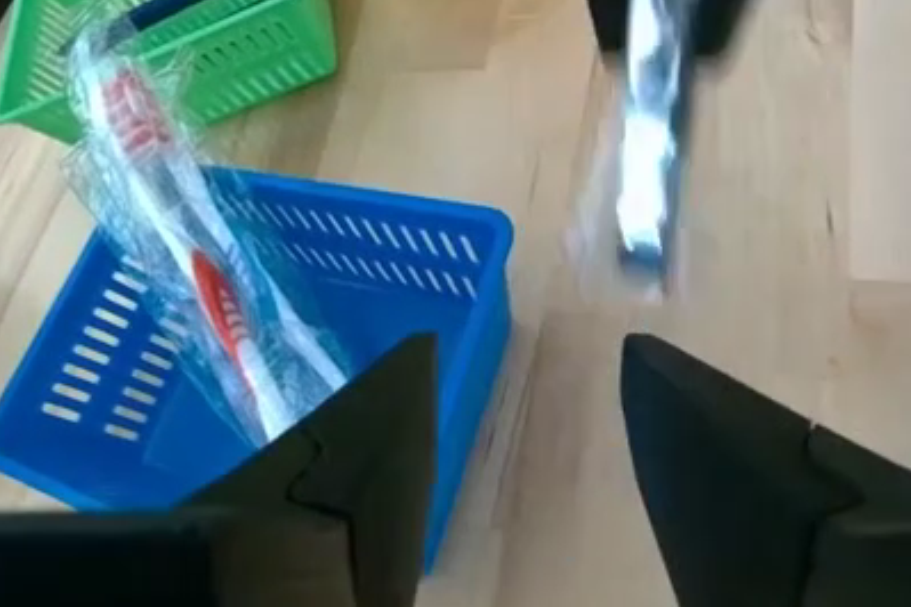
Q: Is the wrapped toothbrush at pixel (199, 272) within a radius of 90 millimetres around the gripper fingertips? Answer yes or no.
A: no
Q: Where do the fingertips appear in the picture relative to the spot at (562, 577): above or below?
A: above
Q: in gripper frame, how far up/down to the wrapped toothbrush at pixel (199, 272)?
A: 29 millimetres down
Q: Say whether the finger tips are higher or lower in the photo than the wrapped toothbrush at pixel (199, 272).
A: lower
